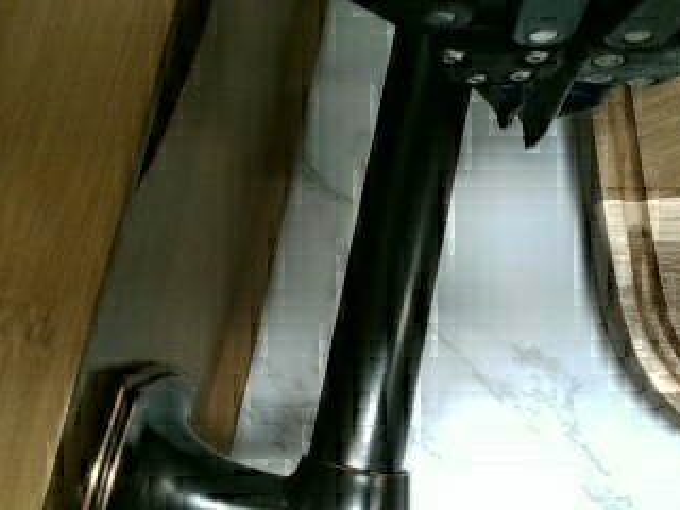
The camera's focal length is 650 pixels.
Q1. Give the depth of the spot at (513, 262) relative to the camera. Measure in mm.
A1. 223 mm

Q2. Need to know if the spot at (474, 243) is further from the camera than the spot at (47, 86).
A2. yes

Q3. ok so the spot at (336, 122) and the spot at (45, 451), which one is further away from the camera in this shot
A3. the spot at (336, 122)

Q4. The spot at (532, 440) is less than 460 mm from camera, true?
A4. yes

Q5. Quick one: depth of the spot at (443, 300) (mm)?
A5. 222 mm

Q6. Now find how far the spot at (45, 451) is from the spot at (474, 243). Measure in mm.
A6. 160 mm

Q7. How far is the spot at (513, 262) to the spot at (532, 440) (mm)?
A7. 59 mm

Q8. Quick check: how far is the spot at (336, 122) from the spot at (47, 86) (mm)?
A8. 142 mm

